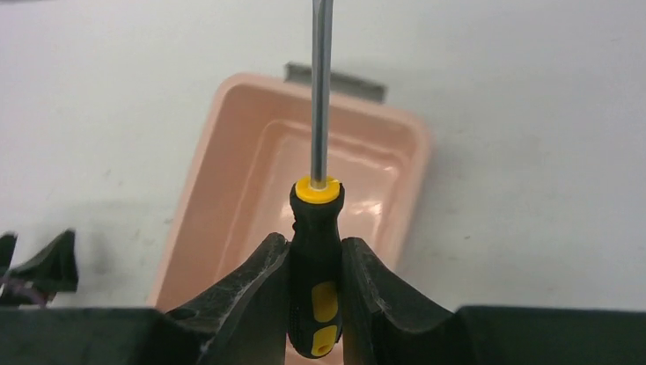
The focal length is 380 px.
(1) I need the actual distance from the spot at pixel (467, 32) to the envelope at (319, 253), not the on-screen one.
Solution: This photo doesn't show any envelope.
(2) What is the distance between the camera and the bin at (242, 185)?
Solution: 455 mm.
(3) Tell me the distance between the camera and the spot at pixel (445, 229).
Solution: 455 mm.
